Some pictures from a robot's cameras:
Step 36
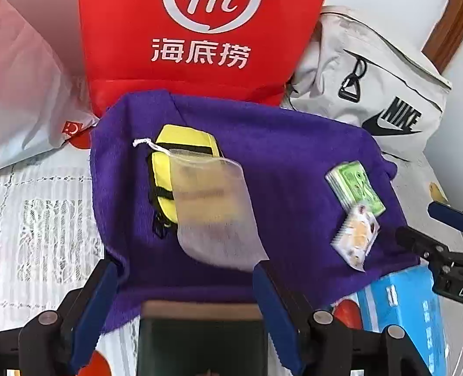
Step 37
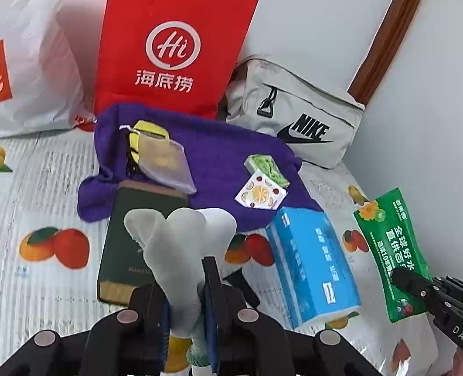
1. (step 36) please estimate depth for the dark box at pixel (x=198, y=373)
12.1 centimeters
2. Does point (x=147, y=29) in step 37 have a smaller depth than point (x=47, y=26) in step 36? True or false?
false
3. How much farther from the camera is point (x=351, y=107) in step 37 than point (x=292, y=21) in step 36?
36.4 centimeters
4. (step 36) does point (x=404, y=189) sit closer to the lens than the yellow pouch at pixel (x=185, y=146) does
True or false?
false
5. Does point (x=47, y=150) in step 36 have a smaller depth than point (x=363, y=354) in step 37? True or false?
true
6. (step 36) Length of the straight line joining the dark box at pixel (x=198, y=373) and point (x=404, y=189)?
41.4 centimeters
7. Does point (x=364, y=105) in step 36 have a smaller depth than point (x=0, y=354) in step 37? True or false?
false
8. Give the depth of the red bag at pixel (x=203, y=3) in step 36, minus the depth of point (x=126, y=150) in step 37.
-16.5 centimeters
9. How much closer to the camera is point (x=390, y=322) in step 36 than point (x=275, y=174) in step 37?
26.3 centimeters
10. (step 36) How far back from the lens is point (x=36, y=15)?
20.7 centimeters
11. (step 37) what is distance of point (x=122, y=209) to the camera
24.6 centimeters
